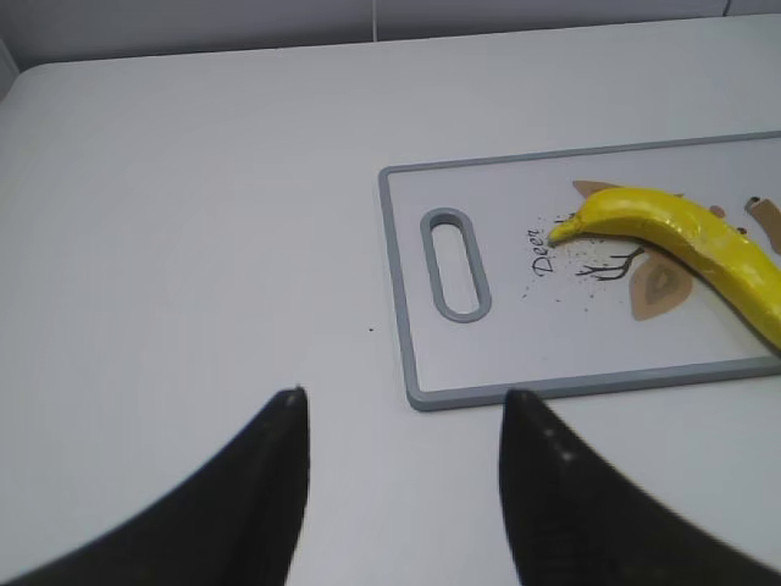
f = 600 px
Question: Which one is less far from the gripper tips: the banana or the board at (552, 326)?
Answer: The board

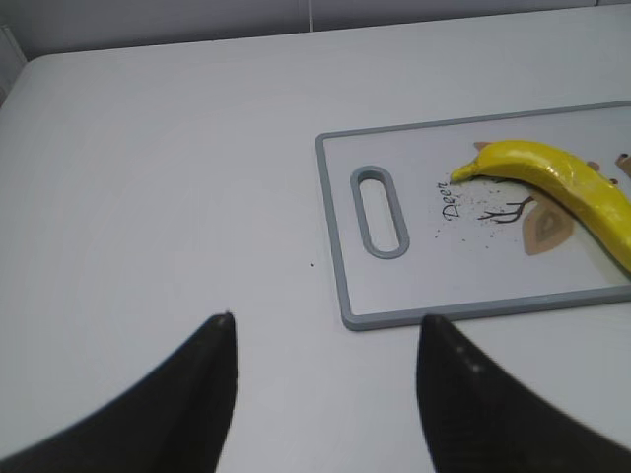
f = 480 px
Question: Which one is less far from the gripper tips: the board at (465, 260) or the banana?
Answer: The board

